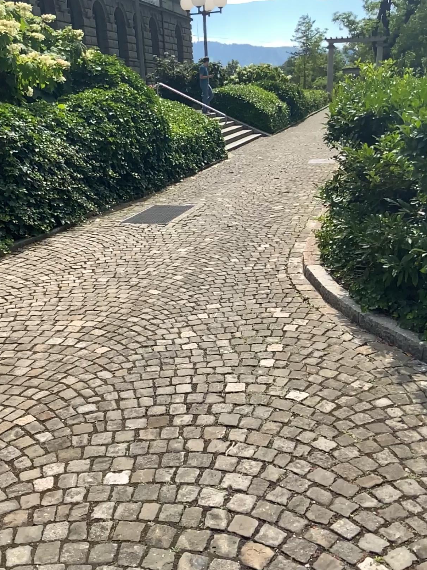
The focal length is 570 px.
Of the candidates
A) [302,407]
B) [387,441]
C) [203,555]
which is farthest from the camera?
[302,407]

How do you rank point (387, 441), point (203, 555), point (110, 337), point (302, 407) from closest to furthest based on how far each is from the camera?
point (203, 555), point (387, 441), point (302, 407), point (110, 337)

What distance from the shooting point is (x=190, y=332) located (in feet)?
12.1

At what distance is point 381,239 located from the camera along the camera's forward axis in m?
3.61

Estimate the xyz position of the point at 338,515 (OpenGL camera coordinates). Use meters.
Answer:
(0.45, -0.82, -1.99)

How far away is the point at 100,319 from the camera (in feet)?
13.1

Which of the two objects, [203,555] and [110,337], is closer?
[203,555]

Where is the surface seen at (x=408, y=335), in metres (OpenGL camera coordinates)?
(1.14, -0.29, -3.29)

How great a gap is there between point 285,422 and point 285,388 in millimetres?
338

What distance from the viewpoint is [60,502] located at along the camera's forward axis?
213 centimetres

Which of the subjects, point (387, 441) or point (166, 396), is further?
point (166, 396)

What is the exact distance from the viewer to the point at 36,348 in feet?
11.7

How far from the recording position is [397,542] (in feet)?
6.08

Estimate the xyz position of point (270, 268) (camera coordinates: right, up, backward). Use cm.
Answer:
(49, 14, -492)

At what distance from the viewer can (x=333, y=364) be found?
124 inches

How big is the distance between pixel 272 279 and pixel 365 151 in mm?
1349

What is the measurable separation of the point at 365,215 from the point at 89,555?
9.77 ft

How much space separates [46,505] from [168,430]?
0.64 m

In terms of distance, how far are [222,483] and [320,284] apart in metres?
2.47

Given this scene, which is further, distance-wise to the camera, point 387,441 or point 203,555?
point 387,441

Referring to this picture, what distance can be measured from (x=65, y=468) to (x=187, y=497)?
57cm

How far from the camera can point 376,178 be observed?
3.80 meters

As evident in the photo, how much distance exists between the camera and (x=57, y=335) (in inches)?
148
